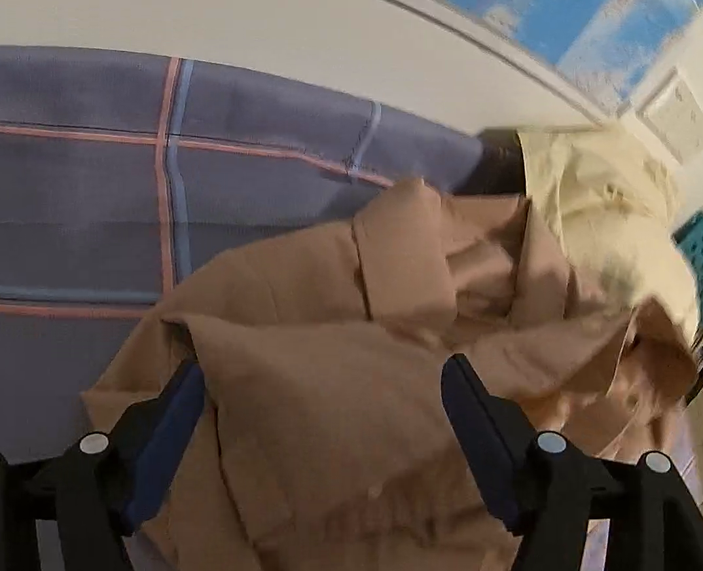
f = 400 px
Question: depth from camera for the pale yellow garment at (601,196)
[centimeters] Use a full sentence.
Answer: In this image, the depth of the pale yellow garment at (601,196) is roughly 36.5 centimeters.

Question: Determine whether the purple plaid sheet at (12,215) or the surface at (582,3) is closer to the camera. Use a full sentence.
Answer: When the purple plaid sheet at (12,215) and the surface at (582,3) are compared by distance to the camera, the closer is the purple plaid sheet at (12,215).

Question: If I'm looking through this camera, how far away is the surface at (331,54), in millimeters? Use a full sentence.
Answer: The distance between the lens and the surface at (331,54) is 275 millimeters.

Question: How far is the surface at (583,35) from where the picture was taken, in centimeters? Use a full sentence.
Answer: The depth of the surface at (583,35) is 28.4 centimeters.

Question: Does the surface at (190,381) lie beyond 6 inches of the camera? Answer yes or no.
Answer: no

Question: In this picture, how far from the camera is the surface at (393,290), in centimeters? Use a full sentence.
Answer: Seen from the camera, the surface at (393,290) lies at a depth of 24.6 centimeters.

